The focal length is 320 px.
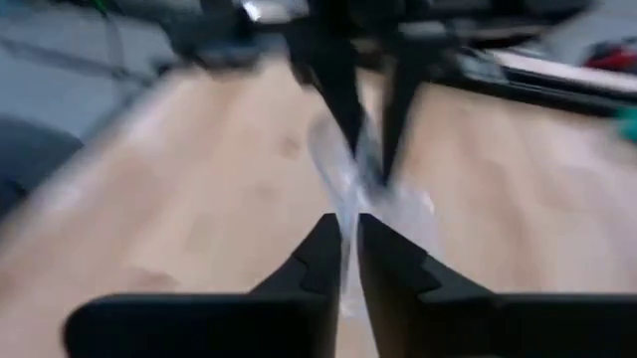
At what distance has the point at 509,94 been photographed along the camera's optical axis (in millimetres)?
478

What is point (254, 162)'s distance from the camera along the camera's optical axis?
0.34 meters

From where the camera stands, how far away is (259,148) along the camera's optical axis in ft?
1.16

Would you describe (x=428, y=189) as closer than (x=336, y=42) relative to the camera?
No

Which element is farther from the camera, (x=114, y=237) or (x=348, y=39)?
(x=114, y=237)

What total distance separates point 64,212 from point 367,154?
26.7 centimetres

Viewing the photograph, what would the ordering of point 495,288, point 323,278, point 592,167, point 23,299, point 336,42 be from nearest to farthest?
point 323,278 → point 336,42 → point 23,299 → point 495,288 → point 592,167

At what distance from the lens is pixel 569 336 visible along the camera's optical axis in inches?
1.35

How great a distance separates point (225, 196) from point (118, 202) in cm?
9.1

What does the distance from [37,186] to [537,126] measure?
0.58m

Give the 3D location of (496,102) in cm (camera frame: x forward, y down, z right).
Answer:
(47.4, -11.0, 26.6)

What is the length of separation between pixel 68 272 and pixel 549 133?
547mm

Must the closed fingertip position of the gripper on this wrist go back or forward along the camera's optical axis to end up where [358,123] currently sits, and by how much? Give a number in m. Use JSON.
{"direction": "forward", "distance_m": 0.039}

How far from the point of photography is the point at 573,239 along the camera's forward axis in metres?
0.30

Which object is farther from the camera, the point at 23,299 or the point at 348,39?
the point at 23,299

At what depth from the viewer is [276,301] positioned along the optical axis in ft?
0.11

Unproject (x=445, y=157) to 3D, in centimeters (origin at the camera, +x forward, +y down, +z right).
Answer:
(37.2, -2.3, 14.9)

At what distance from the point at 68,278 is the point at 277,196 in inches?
6.68

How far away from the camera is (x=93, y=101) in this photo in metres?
1.66

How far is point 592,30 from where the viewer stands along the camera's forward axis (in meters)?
3.04

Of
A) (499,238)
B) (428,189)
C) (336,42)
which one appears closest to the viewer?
(336,42)

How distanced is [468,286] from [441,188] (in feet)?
0.96

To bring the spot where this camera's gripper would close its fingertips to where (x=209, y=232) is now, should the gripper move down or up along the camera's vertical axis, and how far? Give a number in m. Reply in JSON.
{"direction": "down", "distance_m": 0.028}

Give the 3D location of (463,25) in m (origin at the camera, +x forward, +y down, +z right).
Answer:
(0.146, -0.069, 0.067)

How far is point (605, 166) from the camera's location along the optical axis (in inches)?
15.25

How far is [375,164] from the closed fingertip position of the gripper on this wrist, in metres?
0.05

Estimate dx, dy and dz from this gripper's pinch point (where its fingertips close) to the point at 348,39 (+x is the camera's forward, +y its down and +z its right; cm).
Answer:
(3.3, -8.0, 0.4)
